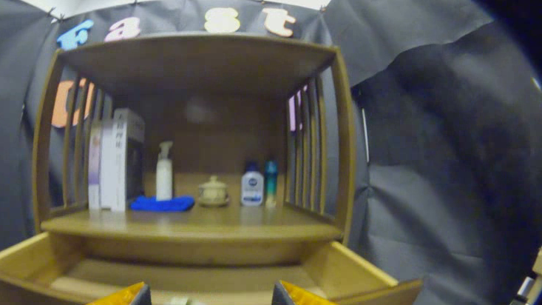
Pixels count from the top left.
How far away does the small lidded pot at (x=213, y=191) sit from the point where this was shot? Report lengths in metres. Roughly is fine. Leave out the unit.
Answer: 0.59
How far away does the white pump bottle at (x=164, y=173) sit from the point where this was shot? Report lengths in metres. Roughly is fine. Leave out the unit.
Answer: 0.60
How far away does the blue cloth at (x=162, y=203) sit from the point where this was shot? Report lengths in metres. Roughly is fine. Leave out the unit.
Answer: 0.50
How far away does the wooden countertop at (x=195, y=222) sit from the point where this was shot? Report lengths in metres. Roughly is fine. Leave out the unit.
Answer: 0.41
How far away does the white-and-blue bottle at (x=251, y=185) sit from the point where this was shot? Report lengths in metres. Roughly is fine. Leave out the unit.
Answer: 0.66
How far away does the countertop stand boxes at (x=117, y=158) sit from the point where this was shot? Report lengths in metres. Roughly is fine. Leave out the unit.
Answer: 0.46
